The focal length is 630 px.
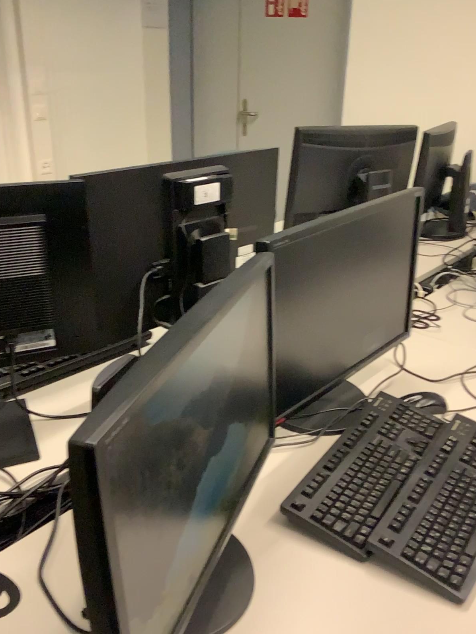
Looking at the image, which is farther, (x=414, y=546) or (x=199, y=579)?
(x=414, y=546)

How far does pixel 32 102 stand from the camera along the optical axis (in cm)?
386

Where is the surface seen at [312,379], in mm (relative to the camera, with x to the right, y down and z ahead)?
(147, 124, 1246)

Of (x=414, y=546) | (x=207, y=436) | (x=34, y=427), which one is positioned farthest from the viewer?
(x=34, y=427)

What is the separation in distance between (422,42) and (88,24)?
6.96ft

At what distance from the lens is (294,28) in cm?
379

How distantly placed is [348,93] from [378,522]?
2927 millimetres

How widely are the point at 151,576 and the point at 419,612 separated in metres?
0.44

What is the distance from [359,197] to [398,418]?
1223mm

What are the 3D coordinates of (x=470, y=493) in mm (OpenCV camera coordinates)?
(410, 311, 1104)

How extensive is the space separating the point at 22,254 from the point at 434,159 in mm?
1861

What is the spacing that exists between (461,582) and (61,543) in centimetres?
62

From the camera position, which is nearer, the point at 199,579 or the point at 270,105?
the point at 199,579

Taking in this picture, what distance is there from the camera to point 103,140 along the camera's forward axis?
439cm

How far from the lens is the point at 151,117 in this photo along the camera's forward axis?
4.56 m

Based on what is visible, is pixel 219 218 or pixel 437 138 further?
pixel 437 138

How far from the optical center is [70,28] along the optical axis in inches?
156

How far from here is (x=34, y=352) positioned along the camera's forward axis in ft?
4.30

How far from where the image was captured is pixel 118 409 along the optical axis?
58 cm

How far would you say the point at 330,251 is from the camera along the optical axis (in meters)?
1.20

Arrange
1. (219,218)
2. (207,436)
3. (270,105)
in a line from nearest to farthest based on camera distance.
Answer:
(207,436)
(219,218)
(270,105)

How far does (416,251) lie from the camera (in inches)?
99.2

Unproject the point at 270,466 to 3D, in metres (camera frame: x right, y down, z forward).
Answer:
(0.06, 0.28, 1.18)
